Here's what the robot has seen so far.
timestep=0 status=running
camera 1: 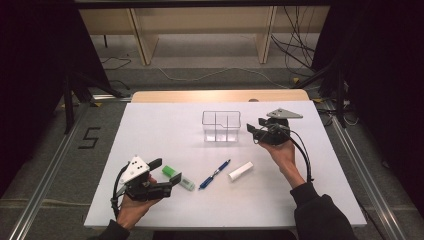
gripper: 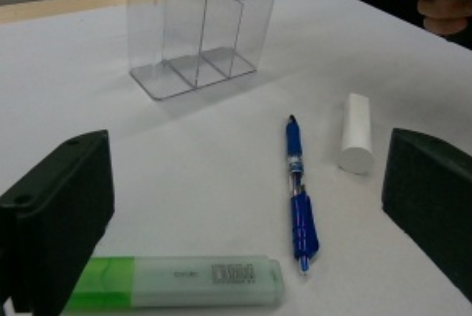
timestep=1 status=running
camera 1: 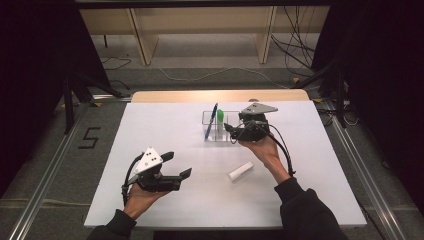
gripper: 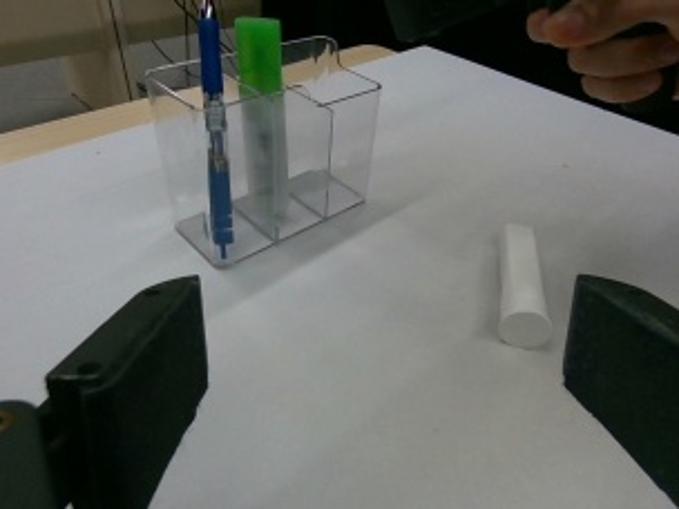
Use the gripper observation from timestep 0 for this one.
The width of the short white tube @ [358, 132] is 22 millimetres.
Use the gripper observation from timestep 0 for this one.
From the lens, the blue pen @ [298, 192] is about 247 millimetres away.
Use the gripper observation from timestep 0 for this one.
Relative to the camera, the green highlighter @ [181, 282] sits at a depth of 178 millimetres.
